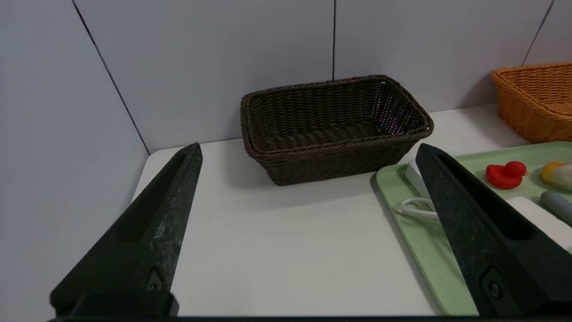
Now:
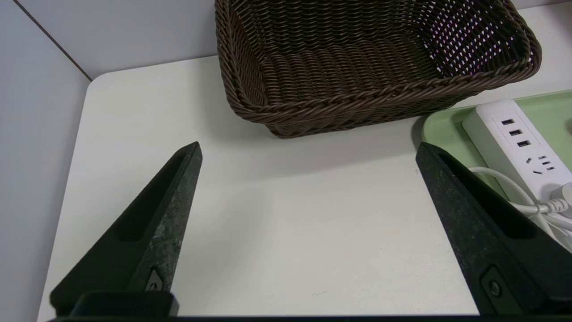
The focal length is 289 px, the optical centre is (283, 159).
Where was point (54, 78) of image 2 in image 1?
[131, 147]
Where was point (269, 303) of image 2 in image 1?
[265, 288]
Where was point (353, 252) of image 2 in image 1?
[327, 254]
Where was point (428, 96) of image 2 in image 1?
[366, 146]
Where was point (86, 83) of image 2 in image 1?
[146, 156]
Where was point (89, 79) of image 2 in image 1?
[148, 154]
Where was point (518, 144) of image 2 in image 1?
hidden
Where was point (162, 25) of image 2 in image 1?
[204, 118]
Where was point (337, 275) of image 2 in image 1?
[316, 269]
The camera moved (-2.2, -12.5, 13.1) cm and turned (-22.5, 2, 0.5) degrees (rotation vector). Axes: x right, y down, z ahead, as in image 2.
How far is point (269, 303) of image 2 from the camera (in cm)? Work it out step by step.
Match in image 1: (265, 288)
Lens distortion: small
Without the rotation = (265, 288) rotated by (22.5, -2, -0.5) degrees = (257, 167)
Disparity in y = 167 - 303 = -136 px
Pixels from centre = 167 - 159 = 8 px
Depth = (focal length × move down - pixels from centre × move ahead) / disparity = (289 × (-12.5) - 8 × 13.1) / (-136) = (-3612.5 - 104.8) / (-136) = -3717.3 / (-136) = 27.3 cm
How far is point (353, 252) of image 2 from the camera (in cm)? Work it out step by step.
Match in image 1: (327, 254)
Lens distortion: small
Without the rotation = (327, 254) rotated by (22.5, -2, -0.5) degrees = (315, 137)
Disparity in y = 137 - 252 = -115 px
Pixels from centre = 137 - 159 = -22 px
Depth = (focal length × move down - pixels from centre × move ahead) / disparity = (289 × (-12.5) - (-22) × 13.1) / (-115) = (-3612.5 - (-288.2)) / (-115) = -3324.3 / (-115) = 28.9 cm
